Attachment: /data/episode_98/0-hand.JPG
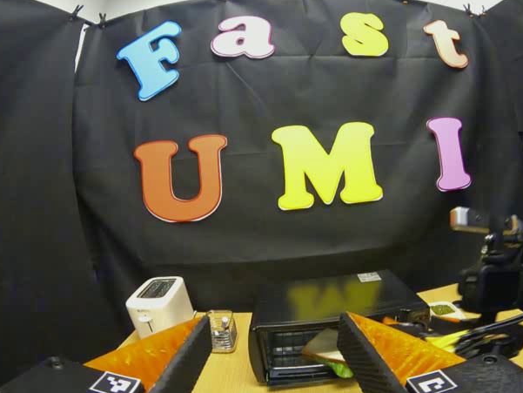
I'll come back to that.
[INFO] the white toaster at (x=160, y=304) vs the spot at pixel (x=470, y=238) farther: The spot at pixel (x=470, y=238).
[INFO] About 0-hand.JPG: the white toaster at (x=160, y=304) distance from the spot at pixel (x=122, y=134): 61.7 cm.
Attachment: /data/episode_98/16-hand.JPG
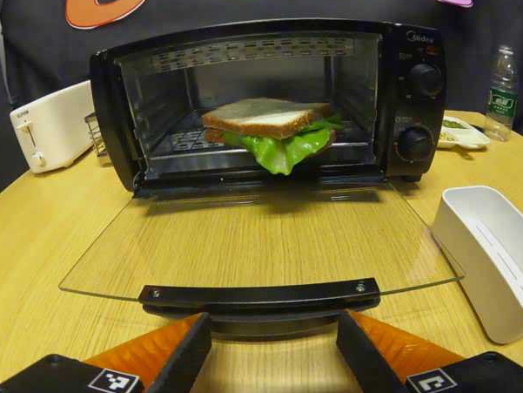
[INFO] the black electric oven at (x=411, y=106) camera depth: 20.7 cm.
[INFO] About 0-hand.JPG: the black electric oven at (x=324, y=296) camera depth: 49.5 cm.
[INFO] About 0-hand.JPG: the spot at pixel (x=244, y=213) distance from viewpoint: 81.2 cm.
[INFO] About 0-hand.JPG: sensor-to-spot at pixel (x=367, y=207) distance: 79.2 cm.
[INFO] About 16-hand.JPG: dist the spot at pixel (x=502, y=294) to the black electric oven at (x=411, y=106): 18.6 cm.
